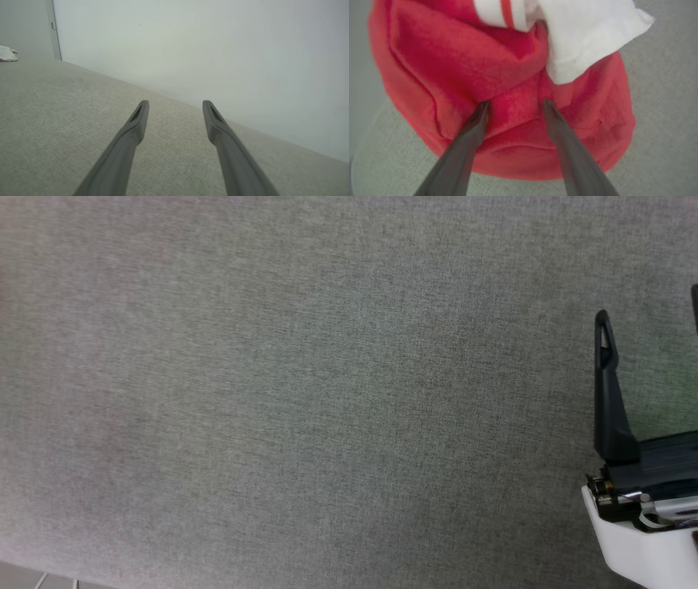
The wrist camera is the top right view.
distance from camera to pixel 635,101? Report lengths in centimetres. roughly 12.5 centimetres
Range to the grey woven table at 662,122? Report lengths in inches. roughly 4.9 inches
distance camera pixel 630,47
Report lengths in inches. roughly 5.0 inches
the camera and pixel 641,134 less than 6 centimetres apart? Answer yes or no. no
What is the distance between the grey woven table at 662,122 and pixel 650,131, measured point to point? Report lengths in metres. roughly 0.016 metres
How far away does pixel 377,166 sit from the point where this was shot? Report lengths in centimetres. roughly 14.1 centimetres
